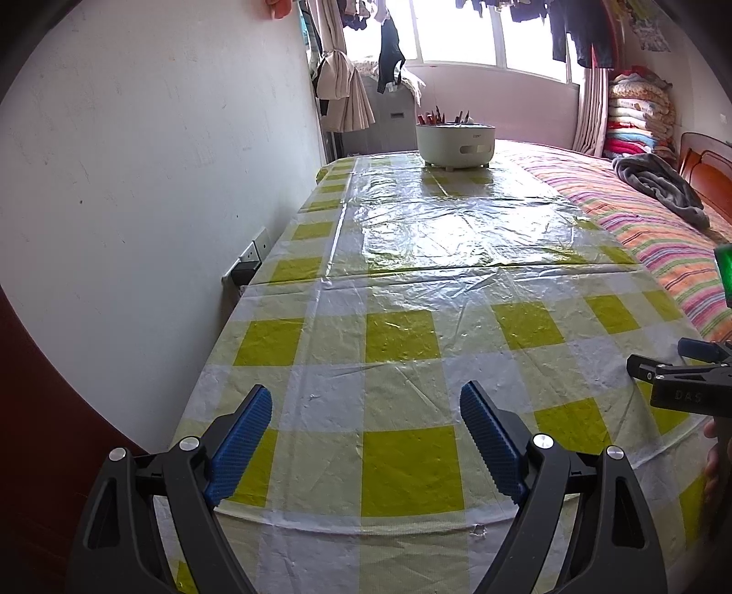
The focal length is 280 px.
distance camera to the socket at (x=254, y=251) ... 690 mm
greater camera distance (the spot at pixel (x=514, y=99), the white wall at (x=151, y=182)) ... The spot at pixel (x=514, y=99)
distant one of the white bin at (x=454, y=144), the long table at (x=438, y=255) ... The white bin
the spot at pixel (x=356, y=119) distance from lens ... 1364 mm
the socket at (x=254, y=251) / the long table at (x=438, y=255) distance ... 542 mm
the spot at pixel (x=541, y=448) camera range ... 65 mm
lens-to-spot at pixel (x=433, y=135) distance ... 567 mm
